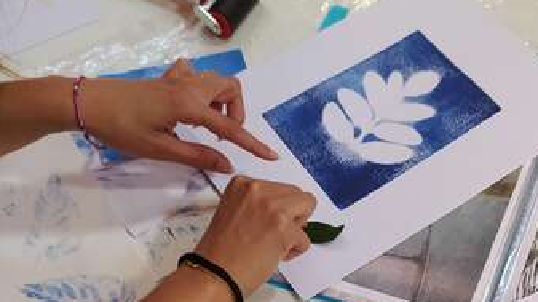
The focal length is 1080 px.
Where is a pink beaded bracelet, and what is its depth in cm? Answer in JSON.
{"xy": [80, 115], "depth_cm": 77.3}
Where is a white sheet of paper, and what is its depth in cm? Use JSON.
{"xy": [441, 166], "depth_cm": 79.7}
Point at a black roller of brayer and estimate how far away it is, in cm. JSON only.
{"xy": [237, 2], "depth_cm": 85.4}
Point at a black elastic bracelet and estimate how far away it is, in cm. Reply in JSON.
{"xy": [221, 275], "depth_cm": 70.3}
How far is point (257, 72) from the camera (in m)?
0.84
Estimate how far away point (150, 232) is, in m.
0.76
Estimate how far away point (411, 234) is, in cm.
76.9
